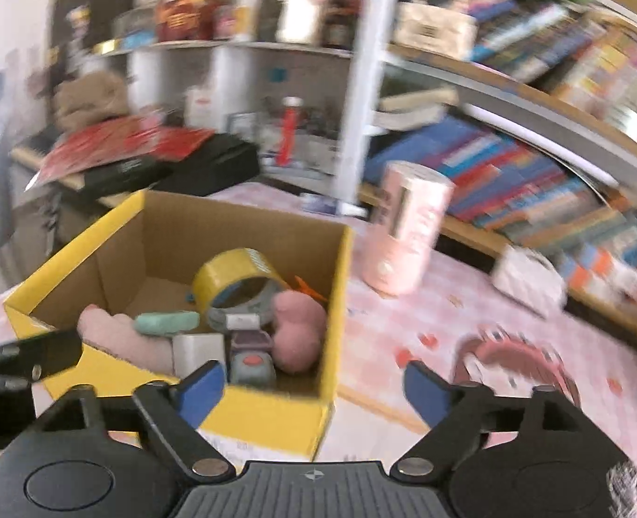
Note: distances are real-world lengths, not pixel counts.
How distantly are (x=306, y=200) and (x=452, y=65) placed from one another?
0.358m

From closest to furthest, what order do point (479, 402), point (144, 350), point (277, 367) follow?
point (479, 402) → point (144, 350) → point (277, 367)

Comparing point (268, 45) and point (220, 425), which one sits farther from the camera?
point (268, 45)

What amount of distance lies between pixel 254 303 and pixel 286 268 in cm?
6.4

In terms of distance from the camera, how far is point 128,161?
599 mm

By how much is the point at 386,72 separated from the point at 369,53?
3.87 inches

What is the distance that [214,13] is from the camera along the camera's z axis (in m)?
0.728

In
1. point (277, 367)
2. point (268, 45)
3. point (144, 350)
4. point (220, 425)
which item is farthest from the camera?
point (268, 45)

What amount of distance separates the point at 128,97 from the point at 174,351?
1.016m

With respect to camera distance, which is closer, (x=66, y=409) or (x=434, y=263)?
(x=66, y=409)

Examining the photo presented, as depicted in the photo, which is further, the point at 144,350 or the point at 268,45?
the point at 268,45

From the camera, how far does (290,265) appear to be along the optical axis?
0.371m

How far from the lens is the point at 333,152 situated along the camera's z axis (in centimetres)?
80.4

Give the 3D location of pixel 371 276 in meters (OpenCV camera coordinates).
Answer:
(0.071, 0.022, 0.462)

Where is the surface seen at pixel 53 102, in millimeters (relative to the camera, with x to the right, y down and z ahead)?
(-1785, -1110, 1678)

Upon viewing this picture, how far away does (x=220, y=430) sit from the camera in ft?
0.630

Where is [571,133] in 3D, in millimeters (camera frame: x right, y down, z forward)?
(500, -258, 524)

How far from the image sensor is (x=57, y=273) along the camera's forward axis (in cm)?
22.7

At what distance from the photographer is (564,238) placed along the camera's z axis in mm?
540

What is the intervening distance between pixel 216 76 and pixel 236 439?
0.833m

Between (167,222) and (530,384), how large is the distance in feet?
1.556

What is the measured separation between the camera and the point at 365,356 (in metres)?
0.359

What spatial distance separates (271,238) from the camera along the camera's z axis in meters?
0.359
